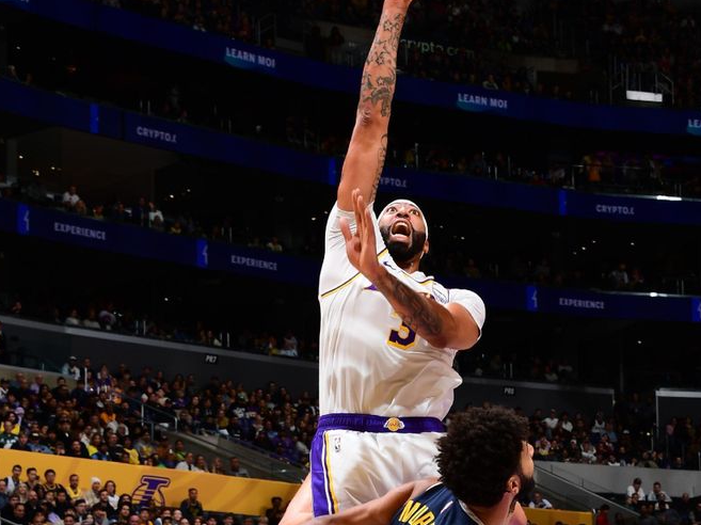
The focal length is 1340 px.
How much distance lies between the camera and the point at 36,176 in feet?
111

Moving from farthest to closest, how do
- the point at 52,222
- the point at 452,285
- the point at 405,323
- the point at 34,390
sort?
the point at 452,285
the point at 52,222
the point at 34,390
the point at 405,323

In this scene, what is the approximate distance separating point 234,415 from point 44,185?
364 inches

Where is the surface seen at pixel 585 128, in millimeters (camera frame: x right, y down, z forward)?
(6897, -3935, 39149)

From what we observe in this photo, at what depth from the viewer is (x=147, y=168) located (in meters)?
35.6

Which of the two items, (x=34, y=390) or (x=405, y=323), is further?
(x=34, y=390)

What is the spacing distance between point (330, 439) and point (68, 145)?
2963 cm

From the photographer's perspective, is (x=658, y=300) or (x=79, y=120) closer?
(x=79, y=120)

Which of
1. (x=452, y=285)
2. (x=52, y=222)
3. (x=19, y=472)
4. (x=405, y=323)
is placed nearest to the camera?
(x=405, y=323)

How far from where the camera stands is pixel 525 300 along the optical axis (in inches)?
1456

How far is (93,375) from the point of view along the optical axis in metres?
27.3

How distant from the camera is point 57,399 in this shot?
23.4 metres

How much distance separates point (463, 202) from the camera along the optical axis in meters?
37.0

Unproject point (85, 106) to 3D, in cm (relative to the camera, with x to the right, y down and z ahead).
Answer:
(-625, -369, 3172)

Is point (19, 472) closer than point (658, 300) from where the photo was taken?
Yes

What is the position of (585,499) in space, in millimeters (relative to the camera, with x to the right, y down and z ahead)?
(5410, 5472, 30688)

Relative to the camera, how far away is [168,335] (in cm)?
3232

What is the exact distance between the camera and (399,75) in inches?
1472

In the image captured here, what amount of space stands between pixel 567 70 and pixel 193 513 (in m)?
24.1

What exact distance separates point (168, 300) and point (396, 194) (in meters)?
6.80

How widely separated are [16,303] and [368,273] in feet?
82.7

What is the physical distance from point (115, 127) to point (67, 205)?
234 cm

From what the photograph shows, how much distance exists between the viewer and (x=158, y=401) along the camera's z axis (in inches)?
1058
